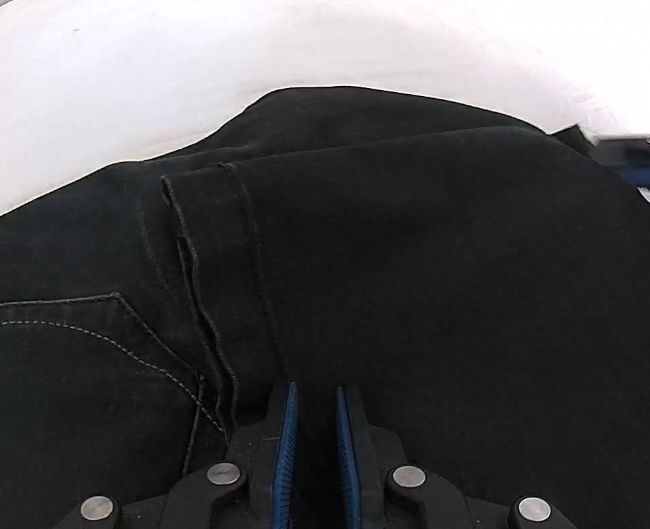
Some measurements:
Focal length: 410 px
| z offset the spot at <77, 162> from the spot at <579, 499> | 4in |
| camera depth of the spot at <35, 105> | 10in |
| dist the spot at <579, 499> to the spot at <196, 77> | 14in |
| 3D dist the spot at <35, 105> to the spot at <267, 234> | 10in |
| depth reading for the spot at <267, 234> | 6in |
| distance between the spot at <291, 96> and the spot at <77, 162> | 5in |
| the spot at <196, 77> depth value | 11in |
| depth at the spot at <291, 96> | 9in |
